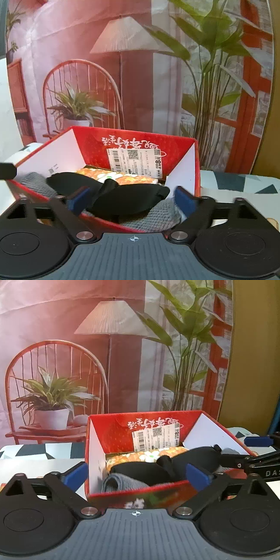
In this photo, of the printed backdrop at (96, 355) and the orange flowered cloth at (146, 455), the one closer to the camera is the orange flowered cloth.
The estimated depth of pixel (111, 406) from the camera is 0.628 m.
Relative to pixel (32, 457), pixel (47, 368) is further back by 0.091 m.
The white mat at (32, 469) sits 0.348 m from the camera.
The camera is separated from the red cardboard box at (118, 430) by 0.415 m.
